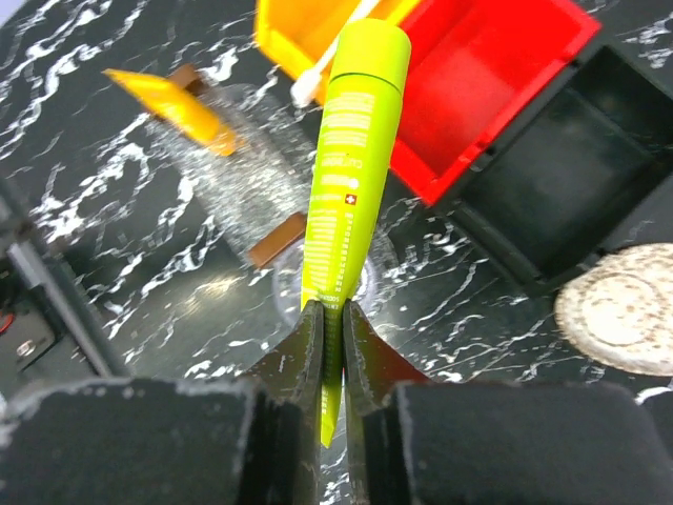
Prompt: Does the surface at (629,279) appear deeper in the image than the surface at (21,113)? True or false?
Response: false

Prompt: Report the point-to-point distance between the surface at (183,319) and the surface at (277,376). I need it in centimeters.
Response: 40.8 cm

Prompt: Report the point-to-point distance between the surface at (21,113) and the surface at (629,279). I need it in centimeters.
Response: 68.9 cm

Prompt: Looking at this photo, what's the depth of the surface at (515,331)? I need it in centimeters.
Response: 38.9 cm

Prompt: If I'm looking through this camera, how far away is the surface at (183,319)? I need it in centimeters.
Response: 45.3 cm

